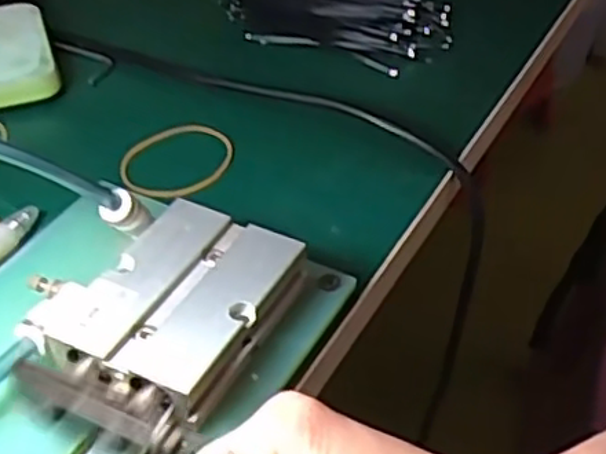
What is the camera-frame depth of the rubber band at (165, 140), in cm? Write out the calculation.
Opposite edges: (122, 182), (234, 144)
Actual size parallel to the image plane ≈ 5.3 cm
Apparent size = √((234 - 122)² + (182 - 144)²) = 118 px
Focal length ≈ 810 px
Depth = focal length · actual size / apparent size = 810 · 5.3 / 118 = 36.4 cm
